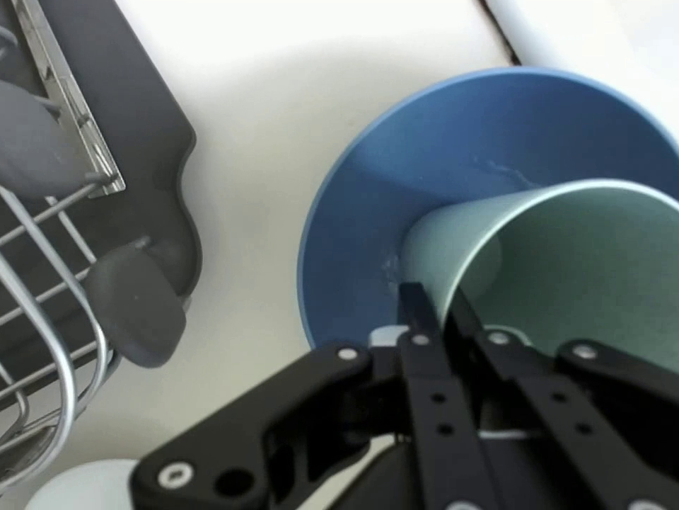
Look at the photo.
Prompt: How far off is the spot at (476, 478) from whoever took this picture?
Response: roughly 7.5 centimeters

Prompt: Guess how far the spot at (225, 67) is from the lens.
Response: roughly 25.6 centimeters

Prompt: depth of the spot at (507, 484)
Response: roughly 8.4 centimeters

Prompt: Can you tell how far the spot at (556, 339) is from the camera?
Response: roughly 21.6 centimeters

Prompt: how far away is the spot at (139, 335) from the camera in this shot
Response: roughly 15.4 centimeters

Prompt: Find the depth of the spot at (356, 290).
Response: roughly 25.8 centimeters

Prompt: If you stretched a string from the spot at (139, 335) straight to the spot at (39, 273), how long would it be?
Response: roughly 12.8 centimeters

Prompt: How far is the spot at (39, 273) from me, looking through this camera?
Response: roughly 24.9 centimeters

